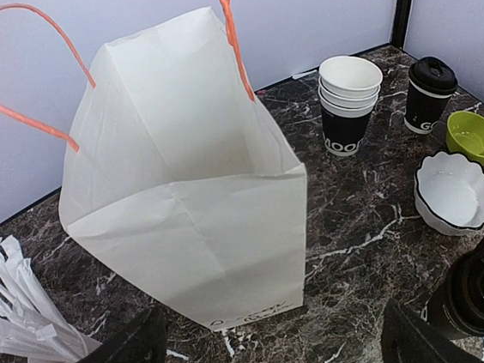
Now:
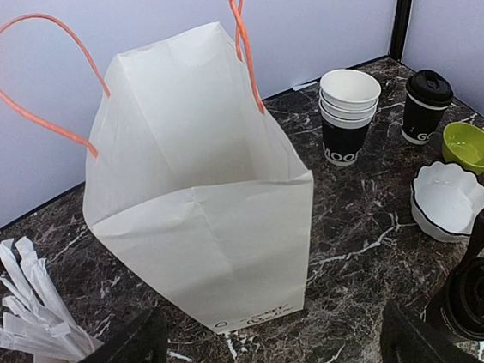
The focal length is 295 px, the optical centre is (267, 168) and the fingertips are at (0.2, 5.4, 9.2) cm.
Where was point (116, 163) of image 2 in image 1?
[100, 157]
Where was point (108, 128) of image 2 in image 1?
[92, 120]
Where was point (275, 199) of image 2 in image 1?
[264, 195]
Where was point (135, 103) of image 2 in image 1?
[124, 93]
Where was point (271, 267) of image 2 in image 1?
[264, 265]
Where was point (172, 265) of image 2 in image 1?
[158, 266]
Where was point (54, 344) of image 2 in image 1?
[44, 346]
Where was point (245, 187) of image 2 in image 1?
[231, 182]
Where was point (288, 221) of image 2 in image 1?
[281, 219]
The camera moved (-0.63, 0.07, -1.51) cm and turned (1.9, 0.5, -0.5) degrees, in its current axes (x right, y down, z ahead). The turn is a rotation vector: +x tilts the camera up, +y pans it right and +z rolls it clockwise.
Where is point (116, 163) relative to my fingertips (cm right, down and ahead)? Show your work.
Match in image 1: (100, 157)
Lens distortion: too large to triangulate
Depth ≈ 19.3 cm
Right of the camera ≈ -10.9 cm
Down from the camera ≈ -0.4 cm
Offset = (right, down, depth) − fingertips = (-10.9, -0.4, 19.3) − (0.2, 5.4, 9.2) = (-11.1, -5.8, 10.1) cm
Would closing now pinch that exact spot? no
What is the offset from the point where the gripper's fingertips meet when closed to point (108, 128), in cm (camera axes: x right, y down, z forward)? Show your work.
Match in image 1: (92, 120)
Lens distortion: too large to triangulate
Depth ≈ 19.4 cm
Right of the camera ≈ -11.7 cm
Down from the camera ≈ -3.0 cm
Offset = (right, down, depth) − fingertips = (-11.7, -3.0, 19.4) − (0.2, 5.4, 9.2) = (-11.9, -8.4, 10.2) cm
Would closing now pinch that exact spot? no
